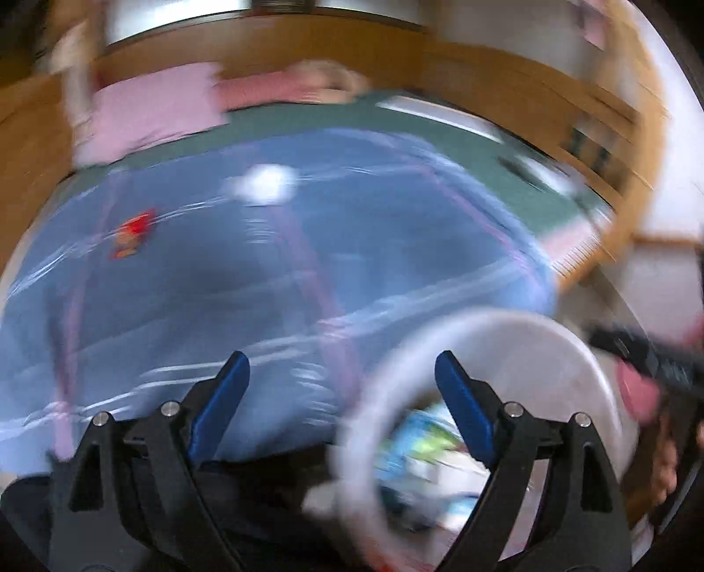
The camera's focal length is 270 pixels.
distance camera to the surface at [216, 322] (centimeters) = 25.0
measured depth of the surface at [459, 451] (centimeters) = 22.0
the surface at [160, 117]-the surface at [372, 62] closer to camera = surface at [160, 117]
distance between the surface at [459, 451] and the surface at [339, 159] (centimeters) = 53.9
